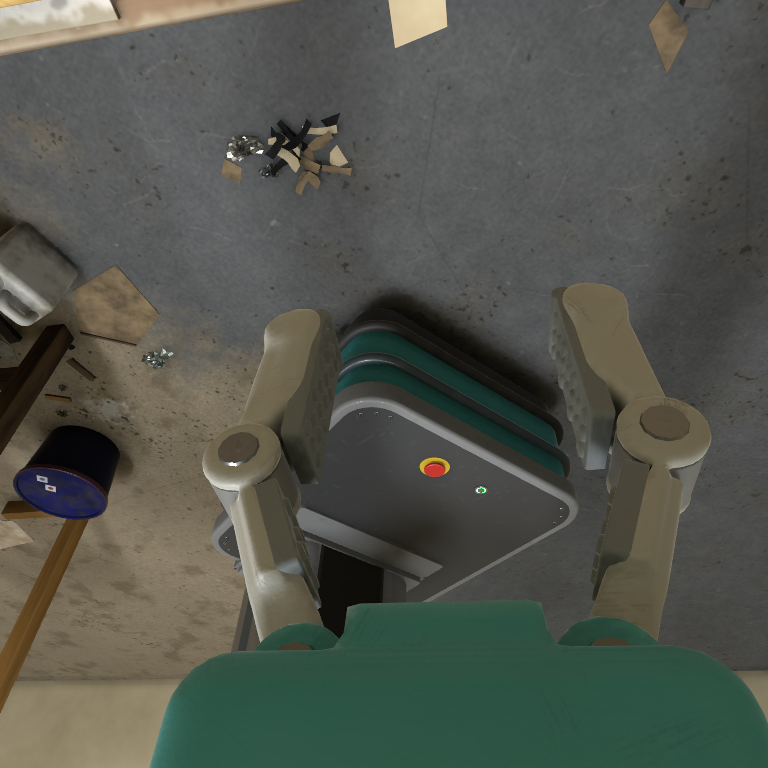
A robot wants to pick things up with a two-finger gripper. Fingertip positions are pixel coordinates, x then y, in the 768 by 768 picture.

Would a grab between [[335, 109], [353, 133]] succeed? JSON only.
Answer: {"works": false, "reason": "misses"}

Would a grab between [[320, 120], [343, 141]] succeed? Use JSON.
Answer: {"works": true}

